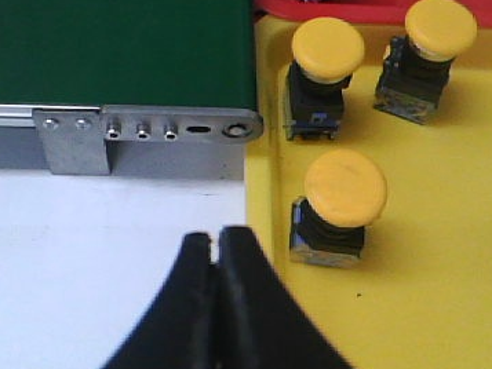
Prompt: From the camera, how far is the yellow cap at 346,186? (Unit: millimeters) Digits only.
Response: 307

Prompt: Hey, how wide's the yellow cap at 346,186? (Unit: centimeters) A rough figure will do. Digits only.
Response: 4

